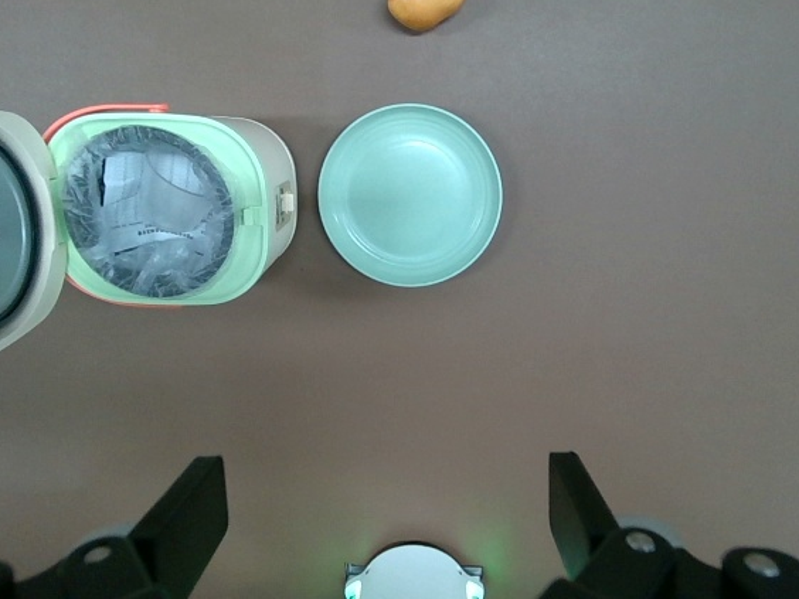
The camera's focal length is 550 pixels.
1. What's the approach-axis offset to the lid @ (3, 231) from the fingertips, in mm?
The lid @ (3, 231) is 240 mm ahead.
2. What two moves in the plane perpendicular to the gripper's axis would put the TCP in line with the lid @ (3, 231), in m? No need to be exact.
Move the gripper 0.30 m left and 0.04 m up.
